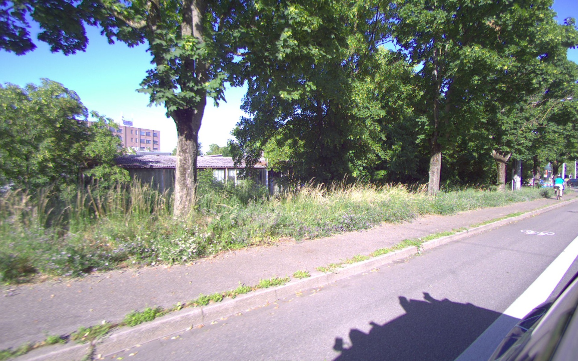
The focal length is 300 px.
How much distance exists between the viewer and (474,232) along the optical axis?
334 inches

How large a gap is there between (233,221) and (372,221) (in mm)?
3553

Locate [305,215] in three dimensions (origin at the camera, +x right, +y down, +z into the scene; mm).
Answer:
(569, 1060, 8473)

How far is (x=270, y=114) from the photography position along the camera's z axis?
14.1 metres

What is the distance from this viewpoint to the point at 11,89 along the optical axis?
18446 mm

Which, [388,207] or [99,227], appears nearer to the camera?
[99,227]

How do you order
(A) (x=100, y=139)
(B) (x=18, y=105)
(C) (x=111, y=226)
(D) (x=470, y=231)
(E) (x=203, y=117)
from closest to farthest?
(C) (x=111, y=226)
(E) (x=203, y=117)
(D) (x=470, y=231)
(B) (x=18, y=105)
(A) (x=100, y=139)

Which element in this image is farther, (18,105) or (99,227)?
(18,105)

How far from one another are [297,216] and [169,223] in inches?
127

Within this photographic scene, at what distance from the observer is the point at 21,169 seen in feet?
68.3

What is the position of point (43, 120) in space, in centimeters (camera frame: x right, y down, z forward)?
(-1595, -362, 1970)

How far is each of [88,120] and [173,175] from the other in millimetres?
7786

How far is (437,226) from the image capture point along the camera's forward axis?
8.40m

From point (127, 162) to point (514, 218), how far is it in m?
26.5

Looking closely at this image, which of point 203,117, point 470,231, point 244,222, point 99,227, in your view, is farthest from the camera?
point 470,231

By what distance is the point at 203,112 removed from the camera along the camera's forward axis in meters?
6.02

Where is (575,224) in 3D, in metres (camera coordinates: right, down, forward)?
(9.81, 1.54, 10.11)

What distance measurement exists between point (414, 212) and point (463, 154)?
22823mm

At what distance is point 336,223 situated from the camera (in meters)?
7.42

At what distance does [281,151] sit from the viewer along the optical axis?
31.8 meters

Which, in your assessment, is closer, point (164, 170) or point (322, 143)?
point (322, 143)

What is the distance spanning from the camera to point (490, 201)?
48.8 feet

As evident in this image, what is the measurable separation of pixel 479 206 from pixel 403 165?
9260 millimetres
